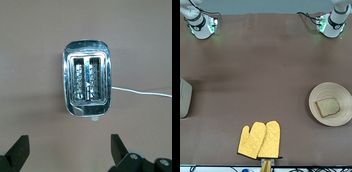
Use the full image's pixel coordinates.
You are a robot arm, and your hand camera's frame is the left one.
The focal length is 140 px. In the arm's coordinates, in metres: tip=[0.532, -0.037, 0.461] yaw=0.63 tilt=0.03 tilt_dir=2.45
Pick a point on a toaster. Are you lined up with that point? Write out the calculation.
Toaster: at (86, 83)
Going straight down, the gripper lands at: (76, 96)
Gap right in the image ≈ 0.036 m
Gap up in the image ≈ 0.044 m
Image right, in the arm's axes = (cos(yaw), sin(yaw)) = (cos(0.63), sin(0.63)) = (0.808, 0.589)
Image up, in the arm's axes = (-sin(yaw), cos(yaw)) = (-0.589, 0.808)
Move = gap right × image right + gap up × image up = 0.036 × (0.808, 0.589) + 0.044 × (-0.589, 0.808) = (0.003, 0.057) m
Goal = tip + move = (0.532, -0.037) + (0.003, 0.057) = (0.535, 0.020) m
Distance to move = √(0.003² + 0.057²) = 0.057 m
Lined up (within 0.02 m)? 0.057 ≥ 0.02, so no
